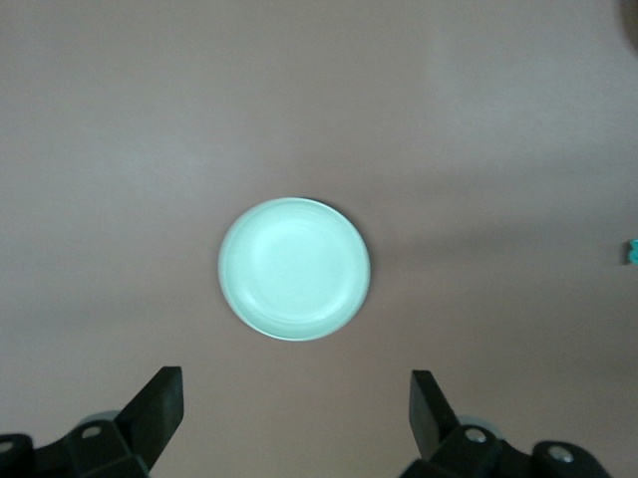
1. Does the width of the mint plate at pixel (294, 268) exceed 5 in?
Yes
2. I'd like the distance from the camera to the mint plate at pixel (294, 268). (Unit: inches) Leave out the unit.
21.6
